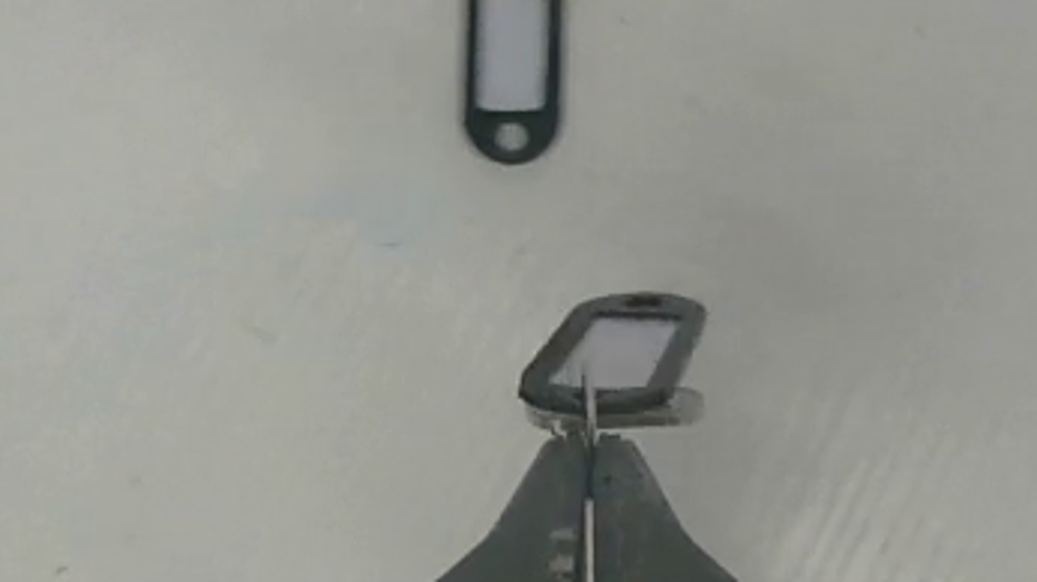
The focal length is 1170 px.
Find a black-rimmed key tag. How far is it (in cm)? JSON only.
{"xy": [514, 16], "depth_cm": 25.7}
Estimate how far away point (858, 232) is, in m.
0.253
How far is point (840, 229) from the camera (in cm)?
25.3
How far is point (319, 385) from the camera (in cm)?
26.0
